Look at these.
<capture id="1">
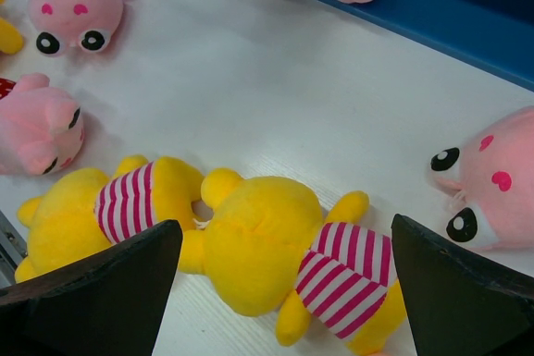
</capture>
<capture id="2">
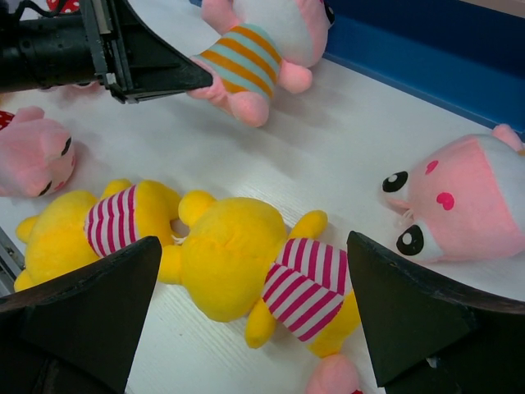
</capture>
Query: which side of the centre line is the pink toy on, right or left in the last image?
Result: Right
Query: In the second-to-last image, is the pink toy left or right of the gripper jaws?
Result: Left
